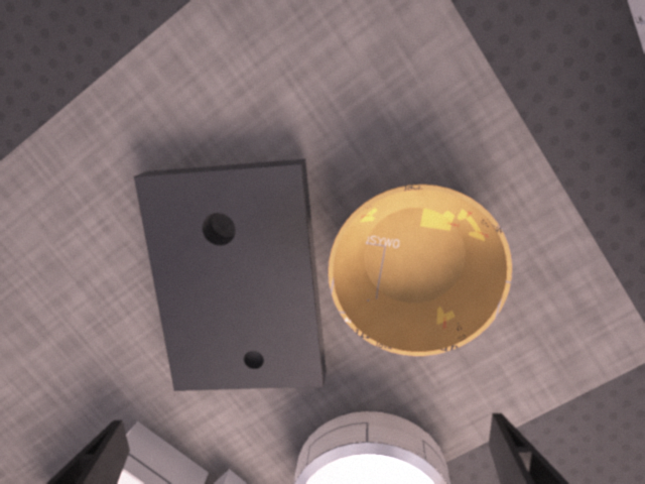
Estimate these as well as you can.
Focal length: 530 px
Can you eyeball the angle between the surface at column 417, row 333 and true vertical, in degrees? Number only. 27
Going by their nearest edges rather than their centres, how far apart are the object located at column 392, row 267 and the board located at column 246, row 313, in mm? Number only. 12
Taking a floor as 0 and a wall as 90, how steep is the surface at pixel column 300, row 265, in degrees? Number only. 0
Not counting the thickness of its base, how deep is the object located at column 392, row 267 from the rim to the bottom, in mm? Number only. 26
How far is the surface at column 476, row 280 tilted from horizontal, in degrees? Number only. 53
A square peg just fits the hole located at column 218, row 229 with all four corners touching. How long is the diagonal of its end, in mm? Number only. 16
